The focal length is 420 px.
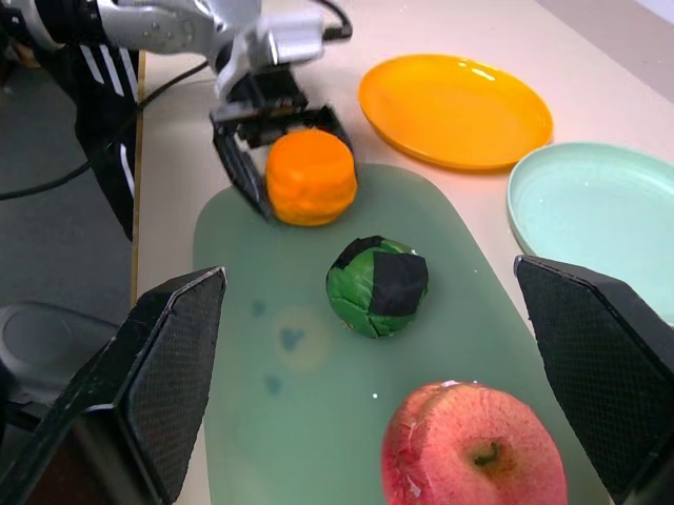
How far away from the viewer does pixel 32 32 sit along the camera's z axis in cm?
32.7

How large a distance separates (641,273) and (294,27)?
312 millimetres

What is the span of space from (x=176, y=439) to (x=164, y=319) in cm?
2.0

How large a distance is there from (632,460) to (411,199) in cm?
30.0

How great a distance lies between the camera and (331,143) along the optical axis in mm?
299

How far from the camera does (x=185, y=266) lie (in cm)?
29.6

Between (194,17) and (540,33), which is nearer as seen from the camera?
(194,17)

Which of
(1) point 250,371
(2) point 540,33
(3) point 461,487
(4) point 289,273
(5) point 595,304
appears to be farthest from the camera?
(2) point 540,33

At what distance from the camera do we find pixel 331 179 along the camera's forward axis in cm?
28.6

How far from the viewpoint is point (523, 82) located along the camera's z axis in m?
0.495

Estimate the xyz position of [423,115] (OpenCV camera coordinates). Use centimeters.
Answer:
(9.5, -14.1, 43.0)

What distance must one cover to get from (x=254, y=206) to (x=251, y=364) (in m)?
0.117

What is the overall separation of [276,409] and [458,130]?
31.9 cm

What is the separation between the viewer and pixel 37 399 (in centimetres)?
38.3

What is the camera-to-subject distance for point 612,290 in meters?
0.072

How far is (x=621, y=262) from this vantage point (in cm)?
31.9

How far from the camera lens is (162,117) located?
403 mm

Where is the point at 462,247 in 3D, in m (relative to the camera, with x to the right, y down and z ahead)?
(0.101, -0.003, 0.323)

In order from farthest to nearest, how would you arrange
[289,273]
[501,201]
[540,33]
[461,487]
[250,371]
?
1. [540,33]
2. [501,201]
3. [289,273]
4. [250,371]
5. [461,487]

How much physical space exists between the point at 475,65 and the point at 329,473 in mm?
442

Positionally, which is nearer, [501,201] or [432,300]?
[432,300]

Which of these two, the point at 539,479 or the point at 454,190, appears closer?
the point at 539,479

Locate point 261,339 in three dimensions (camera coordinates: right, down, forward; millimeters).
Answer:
(-45, 56, 265)
